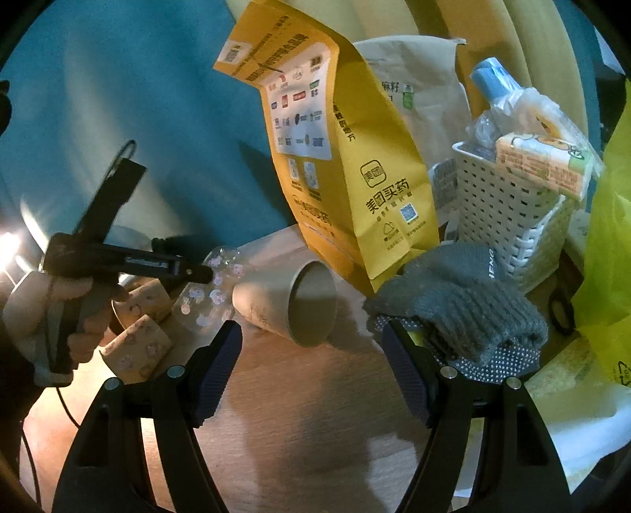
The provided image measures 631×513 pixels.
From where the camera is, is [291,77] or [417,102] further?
[417,102]

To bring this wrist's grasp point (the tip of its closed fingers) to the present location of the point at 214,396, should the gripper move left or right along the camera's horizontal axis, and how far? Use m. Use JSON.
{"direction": "left", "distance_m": 0.038}

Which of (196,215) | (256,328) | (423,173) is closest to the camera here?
(423,173)

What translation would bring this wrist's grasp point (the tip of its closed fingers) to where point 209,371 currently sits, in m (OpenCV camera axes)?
(-0.039, 0.005, -0.053)

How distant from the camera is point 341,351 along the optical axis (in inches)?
7.83

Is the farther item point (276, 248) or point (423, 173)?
point (276, 248)

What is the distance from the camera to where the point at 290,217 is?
1.355ft

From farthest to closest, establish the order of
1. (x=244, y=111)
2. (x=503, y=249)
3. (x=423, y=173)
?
(x=244, y=111) → (x=423, y=173) → (x=503, y=249)

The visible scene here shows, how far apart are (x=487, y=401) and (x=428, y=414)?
24 mm

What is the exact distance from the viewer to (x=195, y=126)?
0.299m

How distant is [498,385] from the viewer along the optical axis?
0.062 m

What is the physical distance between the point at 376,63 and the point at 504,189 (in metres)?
0.187

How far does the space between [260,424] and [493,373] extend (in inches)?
6.89

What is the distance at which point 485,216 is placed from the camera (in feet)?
0.533

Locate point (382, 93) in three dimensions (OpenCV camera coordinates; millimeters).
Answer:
(47, -112, 133)

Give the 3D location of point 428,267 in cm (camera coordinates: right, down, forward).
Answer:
(8.2, 0.6, 15.8)

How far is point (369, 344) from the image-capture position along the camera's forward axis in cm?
19.4

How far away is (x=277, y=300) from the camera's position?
0.603 feet

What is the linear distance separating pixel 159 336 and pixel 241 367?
117 millimetres

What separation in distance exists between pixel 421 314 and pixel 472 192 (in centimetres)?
12.1

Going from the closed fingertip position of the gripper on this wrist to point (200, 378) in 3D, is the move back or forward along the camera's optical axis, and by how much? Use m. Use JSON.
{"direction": "back", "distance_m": 0.058}

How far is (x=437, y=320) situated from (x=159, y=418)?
0.139 m

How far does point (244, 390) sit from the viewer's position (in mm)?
194

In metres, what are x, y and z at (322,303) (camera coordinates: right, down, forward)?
(0.009, 0.041, 0.220)

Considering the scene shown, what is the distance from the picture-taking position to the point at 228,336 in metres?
0.099

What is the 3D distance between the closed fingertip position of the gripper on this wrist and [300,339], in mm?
82

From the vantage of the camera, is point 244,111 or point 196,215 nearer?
point 244,111
